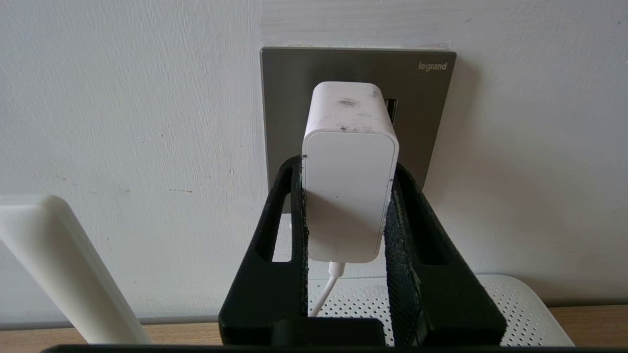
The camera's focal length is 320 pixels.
When handing tools across in bottom-to-top image order, which of the dark grey wall socket or the white cube-shaped adapter passes over last?
Answer:
the dark grey wall socket
Dragging both straight at the camera, does the dark grey wall socket reach it after the white cube-shaped adapter?
Answer:
yes
If a grayscale depth render shows close things white and distant things black, which would be blacker, the white cube-shaped adapter or the dark grey wall socket?
Answer:
the dark grey wall socket
